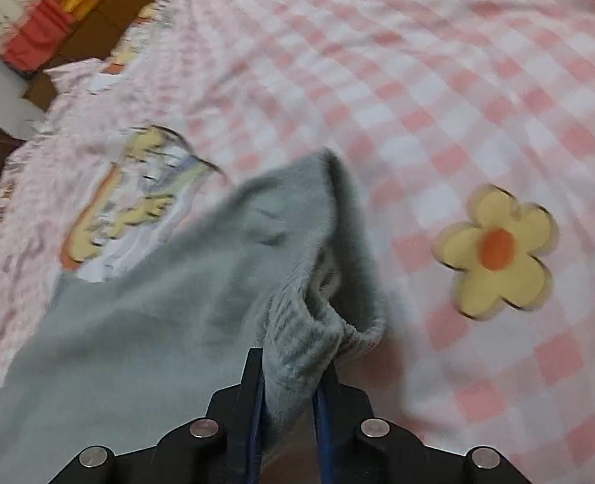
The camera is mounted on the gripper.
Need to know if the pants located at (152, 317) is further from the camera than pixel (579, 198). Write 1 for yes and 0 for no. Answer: 1
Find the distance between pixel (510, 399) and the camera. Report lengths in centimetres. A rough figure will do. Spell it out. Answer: ten centimetres
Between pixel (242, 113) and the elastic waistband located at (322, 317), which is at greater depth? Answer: pixel (242, 113)
